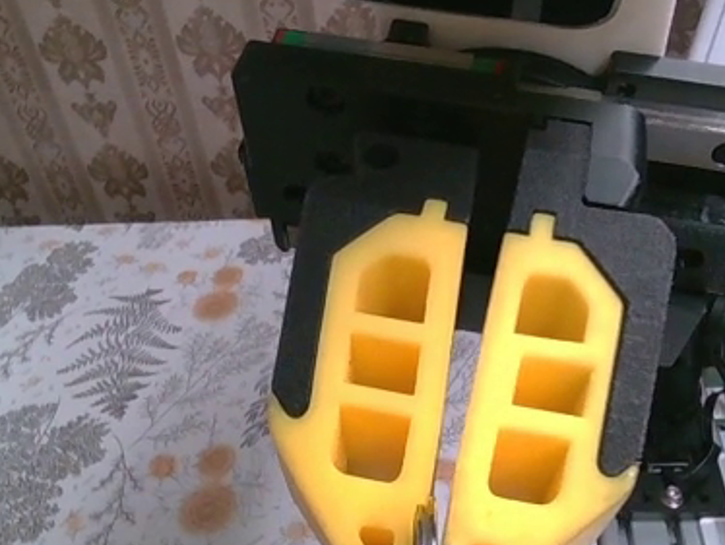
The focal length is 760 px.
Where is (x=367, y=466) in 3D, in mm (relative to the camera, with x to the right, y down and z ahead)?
(1, 31, 120)

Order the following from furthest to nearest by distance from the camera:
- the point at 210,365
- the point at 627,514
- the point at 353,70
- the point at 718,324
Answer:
the point at 210,365
the point at 627,514
the point at 718,324
the point at 353,70

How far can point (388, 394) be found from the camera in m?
0.112

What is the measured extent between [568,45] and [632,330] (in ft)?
0.187

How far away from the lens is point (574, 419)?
0.108 meters

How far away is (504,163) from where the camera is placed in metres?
0.131

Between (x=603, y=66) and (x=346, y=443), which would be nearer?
(x=346, y=443)

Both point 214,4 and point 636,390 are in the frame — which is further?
point 214,4

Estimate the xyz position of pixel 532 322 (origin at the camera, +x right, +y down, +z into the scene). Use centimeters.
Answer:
(2.8, 0.8, 12.2)

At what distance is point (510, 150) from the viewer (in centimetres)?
12.9

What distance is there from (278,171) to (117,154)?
0.741m

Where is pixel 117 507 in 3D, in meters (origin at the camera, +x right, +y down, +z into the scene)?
(-0.168, 0.161, 0.520)

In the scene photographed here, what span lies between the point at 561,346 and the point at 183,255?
67.1 centimetres

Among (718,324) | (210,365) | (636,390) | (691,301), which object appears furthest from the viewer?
(210,365)

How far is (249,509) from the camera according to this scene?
505 millimetres

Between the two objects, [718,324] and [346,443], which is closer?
[346,443]

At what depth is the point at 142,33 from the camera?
0.747 metres

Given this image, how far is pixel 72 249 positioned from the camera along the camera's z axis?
2.565 feet

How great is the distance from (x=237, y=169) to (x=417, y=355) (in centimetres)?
74.0

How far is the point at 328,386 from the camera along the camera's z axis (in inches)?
4.45

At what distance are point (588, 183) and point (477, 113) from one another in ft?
0.072

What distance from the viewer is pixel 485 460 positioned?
10.7cm

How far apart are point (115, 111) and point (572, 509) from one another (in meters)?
0.782
